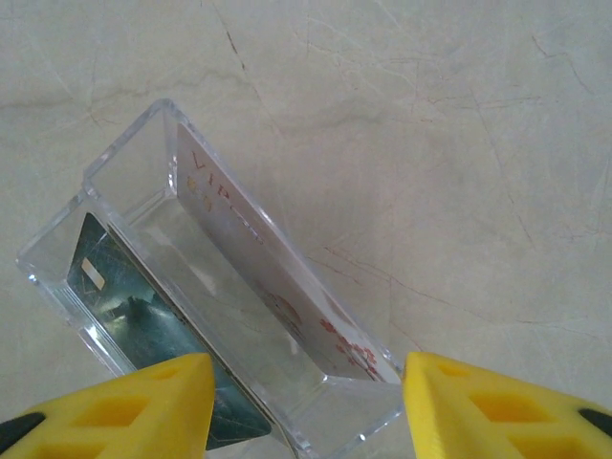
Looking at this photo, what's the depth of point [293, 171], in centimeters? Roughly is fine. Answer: 15 cm
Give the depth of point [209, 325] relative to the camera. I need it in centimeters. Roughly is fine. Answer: 16 cm
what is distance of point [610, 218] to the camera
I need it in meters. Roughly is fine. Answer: 0.14 m
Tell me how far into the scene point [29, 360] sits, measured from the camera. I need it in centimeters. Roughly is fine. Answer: 17 cm
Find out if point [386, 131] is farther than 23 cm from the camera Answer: No
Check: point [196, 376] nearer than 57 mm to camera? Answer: No
